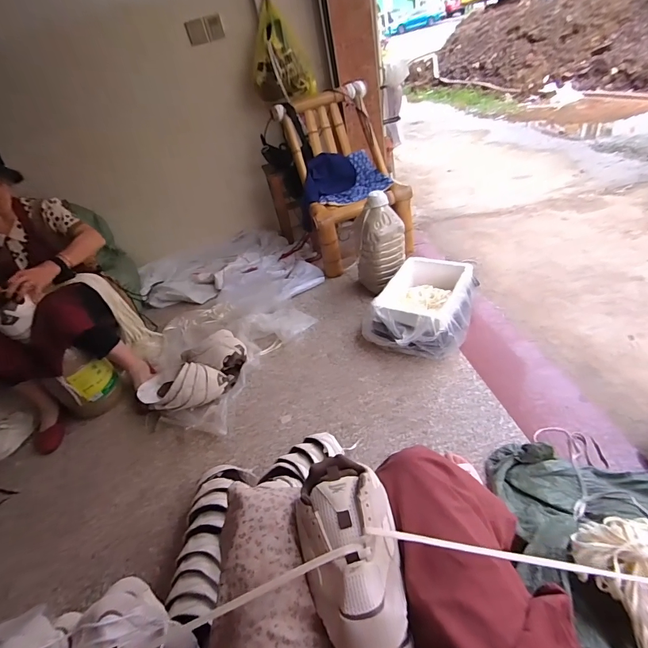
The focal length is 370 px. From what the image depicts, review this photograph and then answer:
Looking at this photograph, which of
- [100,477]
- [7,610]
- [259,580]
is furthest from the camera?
[100,477]

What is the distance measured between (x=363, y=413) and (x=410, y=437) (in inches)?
6.44

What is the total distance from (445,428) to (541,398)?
0.30 m

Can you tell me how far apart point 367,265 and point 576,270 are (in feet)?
3.10

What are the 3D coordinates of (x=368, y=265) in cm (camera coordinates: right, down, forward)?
(18.2, -23.6, 150.4)

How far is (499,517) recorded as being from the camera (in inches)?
26.13

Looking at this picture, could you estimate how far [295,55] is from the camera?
166.7cm

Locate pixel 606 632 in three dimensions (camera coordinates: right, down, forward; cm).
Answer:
(44.5, 48.6, 55.7)

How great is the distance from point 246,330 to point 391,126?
148.9cm

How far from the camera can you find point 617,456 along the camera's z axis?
2.871ft

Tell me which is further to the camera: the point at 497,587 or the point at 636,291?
the point at 636,291

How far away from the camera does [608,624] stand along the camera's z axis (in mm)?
560

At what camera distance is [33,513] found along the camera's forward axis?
3.500ft

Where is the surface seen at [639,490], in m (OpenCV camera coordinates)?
(0.684, 0.362, 0.777)

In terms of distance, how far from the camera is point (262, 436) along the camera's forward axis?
1.12 metres

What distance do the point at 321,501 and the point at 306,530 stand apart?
0.134 ft

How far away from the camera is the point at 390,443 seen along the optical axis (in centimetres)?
101.9

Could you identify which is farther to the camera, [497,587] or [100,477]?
[100,477]

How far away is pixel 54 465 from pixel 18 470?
10.9 cm

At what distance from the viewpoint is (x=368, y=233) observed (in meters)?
1.41

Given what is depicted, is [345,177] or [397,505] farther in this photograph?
[345,177]

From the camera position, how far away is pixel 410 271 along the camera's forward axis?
1.52 metres

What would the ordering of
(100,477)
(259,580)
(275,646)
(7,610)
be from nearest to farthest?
1. (275,646)
2. (259,580)
3. (7,610)
4. (100,477)
